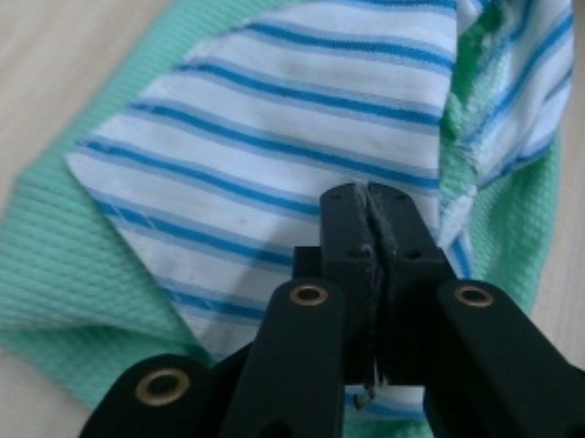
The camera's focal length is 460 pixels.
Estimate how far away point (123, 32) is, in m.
0.160
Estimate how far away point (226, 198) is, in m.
0.104
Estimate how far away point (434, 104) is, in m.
0.105
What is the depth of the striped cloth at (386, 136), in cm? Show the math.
Physical size: about 12.1 cm
Opposite edges: (117, 225), (569, 77)
Size in pixels = sqrt((569 - 117)^2 + (225 - 77)^2) = 476 px
Depth = focal length * physical size / size in pixels = 460 * 12.1 / 476 = 11.7 cm
